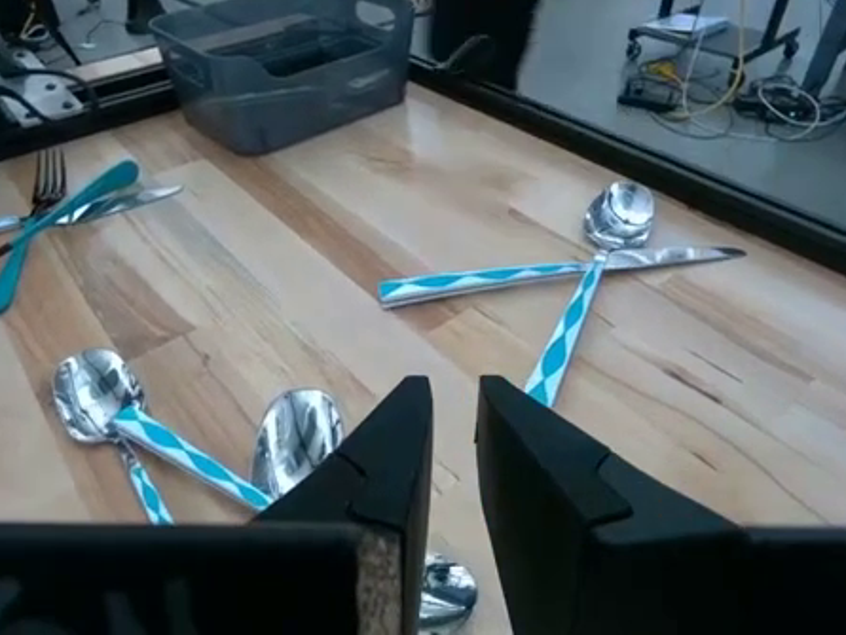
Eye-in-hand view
In a 1x2 grid whose cells are indexed by increasing x, which cell contains the spoon @ (619, 218), column 1 or column 0?
column 1

An arrow drawn on the photo from the spoon @ (619, 218) to the knife @ (412, 290) points which way horizontally, left or right?
left

